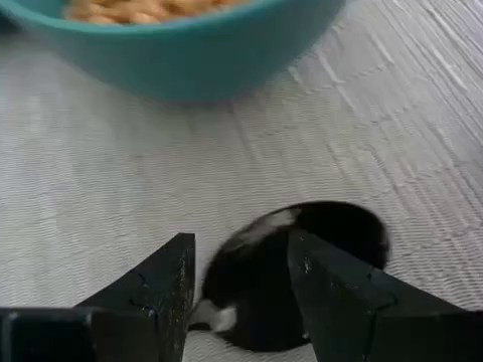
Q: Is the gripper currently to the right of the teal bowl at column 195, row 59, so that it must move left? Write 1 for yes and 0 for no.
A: 1
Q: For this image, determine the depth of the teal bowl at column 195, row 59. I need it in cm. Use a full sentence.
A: The image puts the teal bowl at column 195, row 59 at a depth of 9.2 cm.
